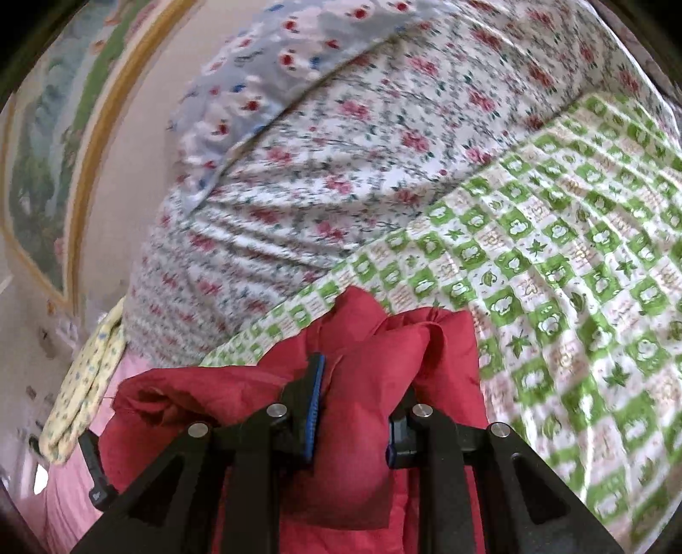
How far is point (427, 129) from me, looking through this camera?
[a] 356 mm
[b] 250 mm

a

Find the depth of point (287, 221).
[a] 297 mm
[b] 446 mm
[c] 198 mm
[d] 132 mm

b

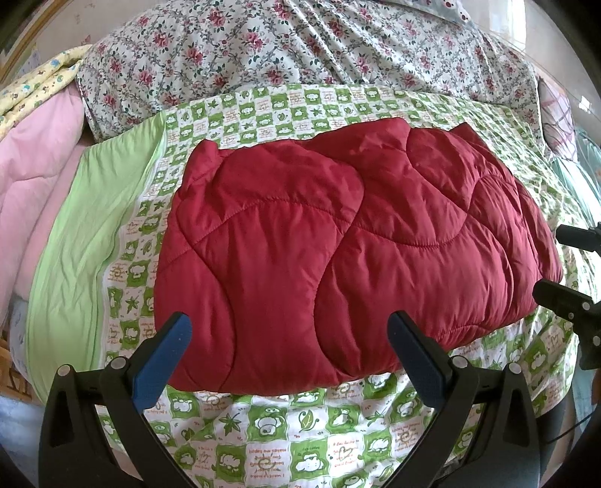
How far is point (305, 332) from me, looking through this camera?
[a] 346 mm
[b] 753 mm
[c] 159 mm

c

Find the depth of point (236, 134).
[a] 820 mm
[b] 469 mm
[c] 153 mm
[d] 268 mm

b

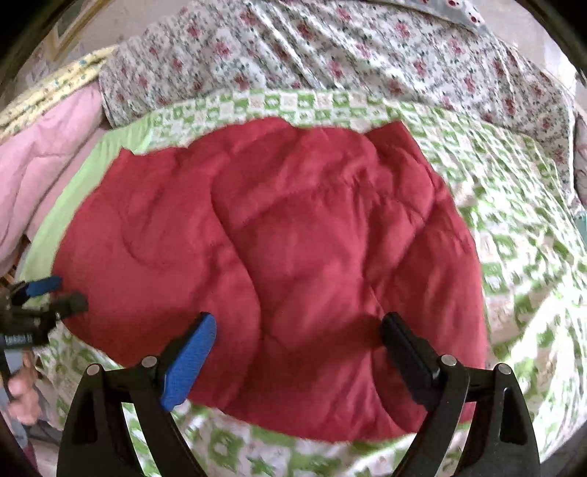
How far is point (439, 258) from me, looking through this camera?
[a] 125 mm
[b] 53 mm
[c] 34 mm
[d] 81 mm

a

Find the depth of point (179, 279).
[a] 132 mm
[b] 67 mm
[c] 518 mm
[d] 262 mm

a

